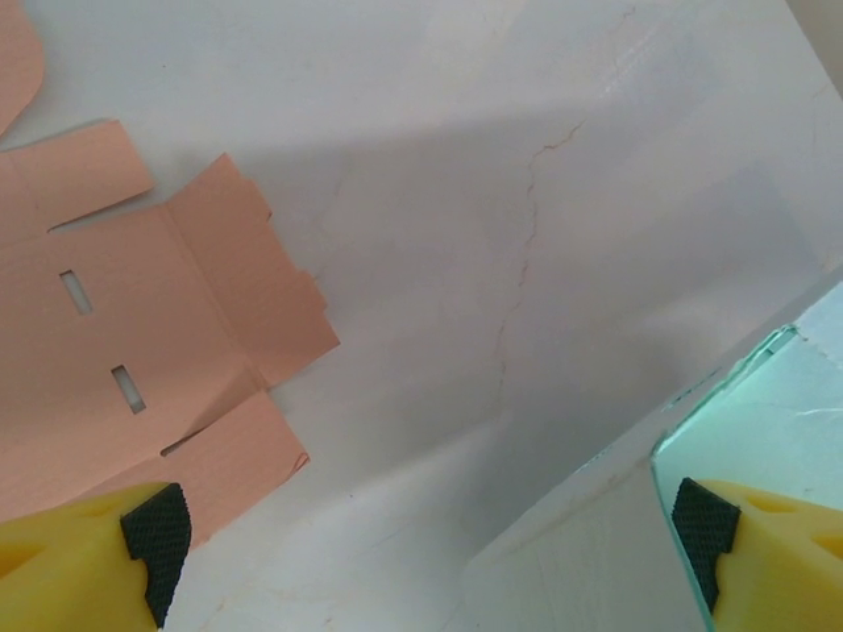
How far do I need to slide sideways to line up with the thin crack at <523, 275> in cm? right 5.6
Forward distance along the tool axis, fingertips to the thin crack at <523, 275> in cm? 21.4
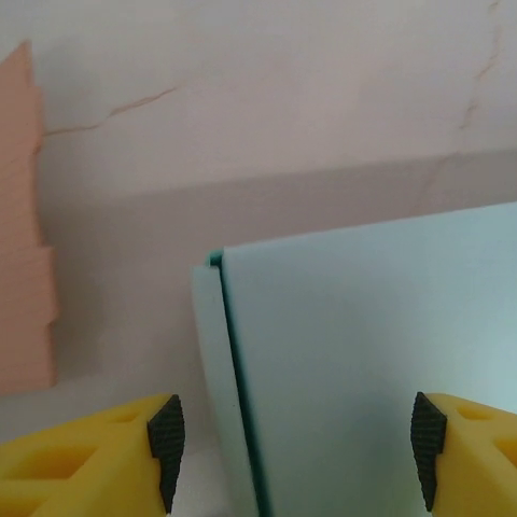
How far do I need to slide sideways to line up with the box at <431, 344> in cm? right 3.5
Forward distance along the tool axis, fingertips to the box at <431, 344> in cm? 2.2
